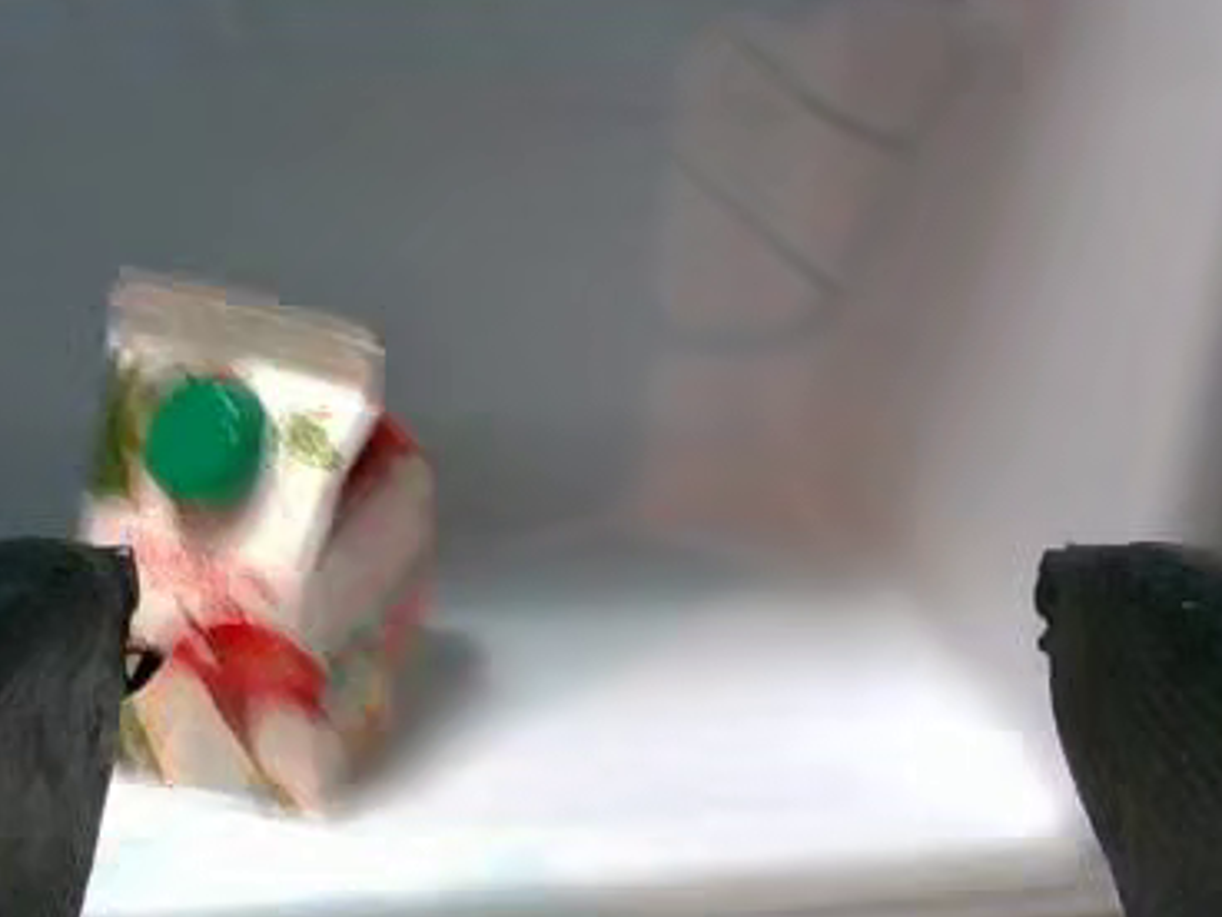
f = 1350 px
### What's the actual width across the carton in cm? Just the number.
8.9

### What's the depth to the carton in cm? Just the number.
29.9

